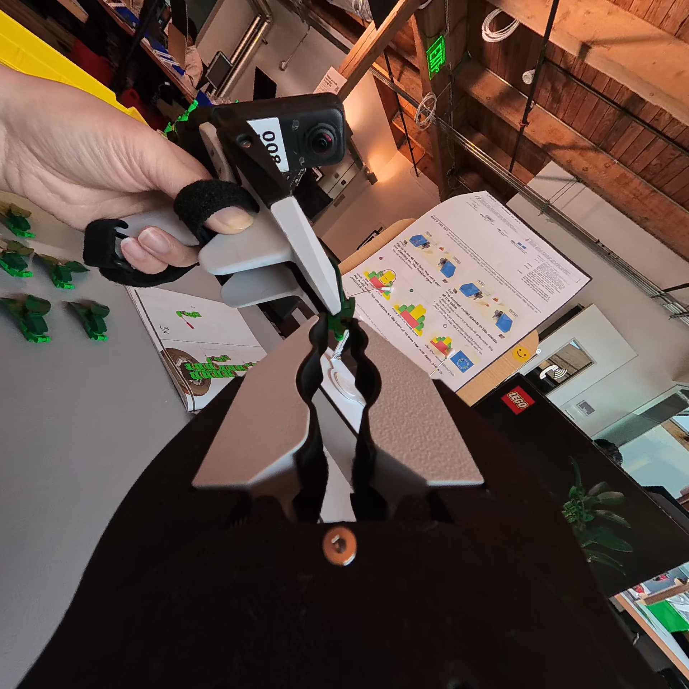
Could you tell me how far apart the spot at (x=451, y=509) and the printed sheet at pixel (x=466, y=290) really are (inches)?

19.6 in

Need depth of the grey table at pixel (x=74, y=447) from the camera. Report lengths in inches.

8.0 in

Looking at this photo, what's the depth of the printed sheet at pixel (x=466, y=290) (inches)?

19.7 in

How far away from the viewer does the spot at (x=451, y=509) sit (inches)?

2.3 in

Give me the depth of the spot at (x=676, y=665). Report lengths in inches.

48.5 in

distance from camera to the spot at (x=598, y=92) (inches)?

110.1 in

Along the viewing direction, how far away is the spot at (x=555, y=54) (inches)?

112.0 in

Which is nearer in depth, the spot at (x=550, y=146) or the spot at (x=115, y=280)?

the spot at (x=115, y=280)

